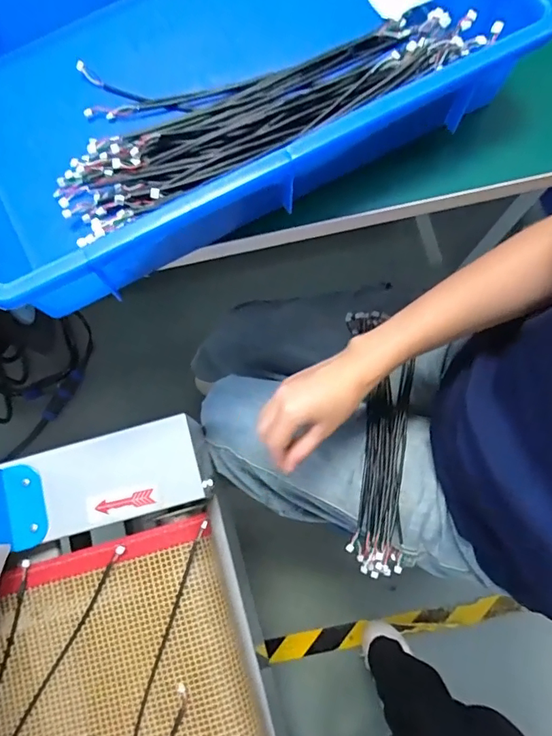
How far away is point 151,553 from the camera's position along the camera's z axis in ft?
1.46

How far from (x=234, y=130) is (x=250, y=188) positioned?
101mm

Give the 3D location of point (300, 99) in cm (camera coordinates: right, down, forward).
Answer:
(1.8, -21.4, 38.9)

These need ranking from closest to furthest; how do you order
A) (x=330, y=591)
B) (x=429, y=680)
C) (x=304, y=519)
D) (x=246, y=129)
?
(x=246, y=129), (x=304, y=519), (x=429, y=680), (x=330, y=591)

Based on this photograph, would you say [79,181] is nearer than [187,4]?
Yes

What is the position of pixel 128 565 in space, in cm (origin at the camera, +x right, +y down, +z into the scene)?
(-14.3, 19.1, 44.4)

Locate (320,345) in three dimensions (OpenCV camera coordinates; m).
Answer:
(0.052, -0.026, 0.588)

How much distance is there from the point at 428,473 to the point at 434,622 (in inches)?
23.95

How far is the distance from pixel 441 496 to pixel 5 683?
46.2cm

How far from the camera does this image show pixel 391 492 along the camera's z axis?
50.2 centimetres

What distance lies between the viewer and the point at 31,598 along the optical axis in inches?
17.17

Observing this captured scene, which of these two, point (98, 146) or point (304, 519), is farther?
point (304, 519)

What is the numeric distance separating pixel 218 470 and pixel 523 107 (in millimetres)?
461

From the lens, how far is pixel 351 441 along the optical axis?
1.709 ft

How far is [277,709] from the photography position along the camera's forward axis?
3.020 feet

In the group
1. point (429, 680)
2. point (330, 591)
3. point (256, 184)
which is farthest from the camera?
point (330, 591)

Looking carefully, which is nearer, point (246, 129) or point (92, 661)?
point (246, 129)

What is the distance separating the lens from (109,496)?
450 mm

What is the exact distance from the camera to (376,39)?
1.319 ft

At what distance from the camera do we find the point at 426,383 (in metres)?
0.55

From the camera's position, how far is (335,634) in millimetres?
939

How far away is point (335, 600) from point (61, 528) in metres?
0.68

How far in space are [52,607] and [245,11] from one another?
57.2 centimetres
